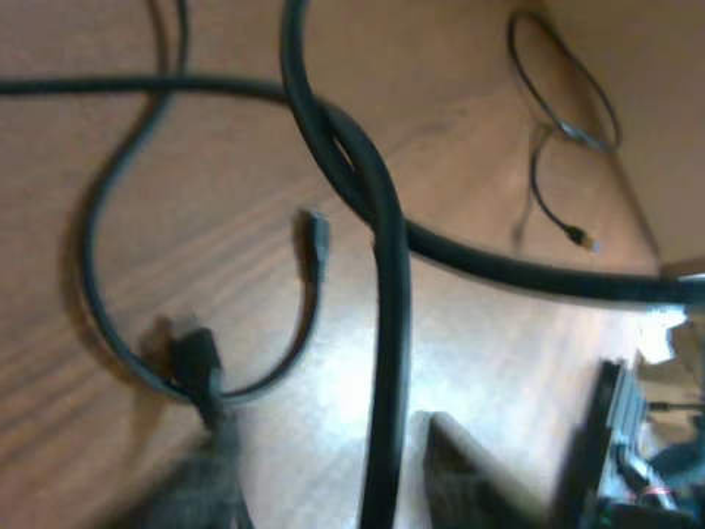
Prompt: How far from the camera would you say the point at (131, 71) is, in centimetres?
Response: 24 cm.

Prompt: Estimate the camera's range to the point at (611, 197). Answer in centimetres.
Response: 69 cm.

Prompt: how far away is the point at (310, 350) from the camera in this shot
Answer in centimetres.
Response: 28 cm.

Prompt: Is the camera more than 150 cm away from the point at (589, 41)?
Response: No.

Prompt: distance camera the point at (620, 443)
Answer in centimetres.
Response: 45 cm.

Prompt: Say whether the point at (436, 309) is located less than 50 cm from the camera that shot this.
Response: Yes.

